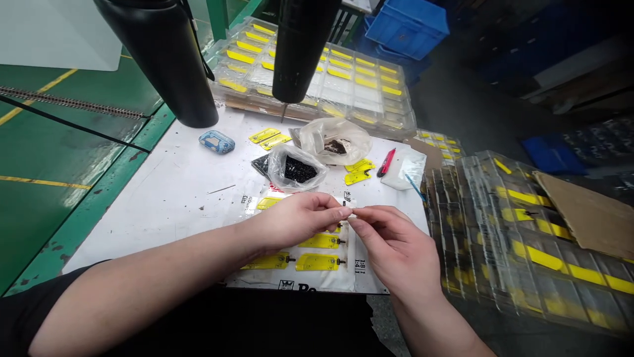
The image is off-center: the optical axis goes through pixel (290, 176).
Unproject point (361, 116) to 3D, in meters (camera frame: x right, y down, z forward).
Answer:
(0.185, -0.207, 0.405)

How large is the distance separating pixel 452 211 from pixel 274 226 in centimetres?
48.7

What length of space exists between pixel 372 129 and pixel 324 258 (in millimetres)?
425

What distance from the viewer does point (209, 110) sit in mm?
307

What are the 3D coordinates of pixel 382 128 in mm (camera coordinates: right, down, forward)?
(255, -173, 427)

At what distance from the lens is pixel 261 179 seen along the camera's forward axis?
31.2 centimetres

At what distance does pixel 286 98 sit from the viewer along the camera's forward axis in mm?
152

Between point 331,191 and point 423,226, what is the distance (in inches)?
9.35

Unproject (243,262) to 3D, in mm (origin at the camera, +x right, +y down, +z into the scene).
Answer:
(-53, 128, 175)

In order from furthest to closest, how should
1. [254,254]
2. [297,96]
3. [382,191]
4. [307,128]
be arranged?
1. [382,191]
2. [307,128]
3. [254,254]
4. [297,96]

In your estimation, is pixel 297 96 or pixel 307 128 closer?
pixel 297 96

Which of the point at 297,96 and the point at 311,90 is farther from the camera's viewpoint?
the point at 311,90

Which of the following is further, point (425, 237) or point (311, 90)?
point (311, 90)

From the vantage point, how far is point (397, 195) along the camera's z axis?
37.3cm

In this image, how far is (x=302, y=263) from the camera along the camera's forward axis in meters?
0.263

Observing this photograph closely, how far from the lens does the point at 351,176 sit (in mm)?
362

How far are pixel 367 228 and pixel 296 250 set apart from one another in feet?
0.443

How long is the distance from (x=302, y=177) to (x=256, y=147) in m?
0.132

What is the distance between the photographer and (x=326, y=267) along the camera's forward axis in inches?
10.53

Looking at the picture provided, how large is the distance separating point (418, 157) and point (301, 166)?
0.997 feet

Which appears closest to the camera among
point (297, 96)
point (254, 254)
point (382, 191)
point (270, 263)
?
point (297, 96)

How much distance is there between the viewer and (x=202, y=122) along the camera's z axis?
1.059 ft

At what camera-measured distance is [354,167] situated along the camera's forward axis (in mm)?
368
